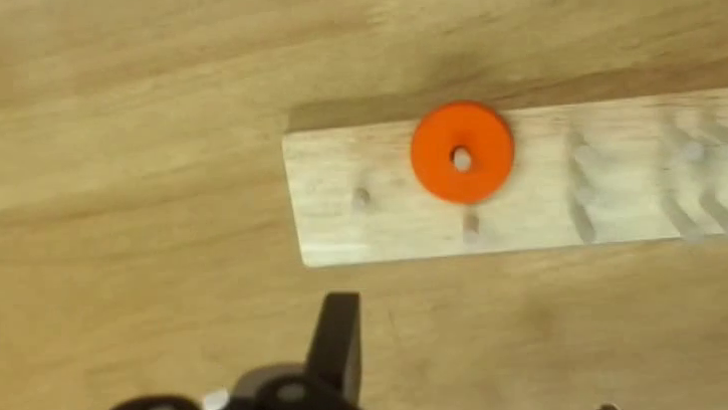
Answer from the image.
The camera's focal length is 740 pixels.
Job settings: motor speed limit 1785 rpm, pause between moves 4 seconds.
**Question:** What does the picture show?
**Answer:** A wooden board with pegs lies on a wooden surface, with an orange ring on one peg and part of a dark gripper at the bottom edge.

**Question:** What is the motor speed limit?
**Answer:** 1785 rpm

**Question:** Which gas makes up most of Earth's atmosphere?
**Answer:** Nitrogen

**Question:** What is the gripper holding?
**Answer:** Nothing visible

**Question:** What is the Euclidean distance between the wooden peg board at (330, 235) and the point at (374, 364)?
**Answer:** 63 mm.

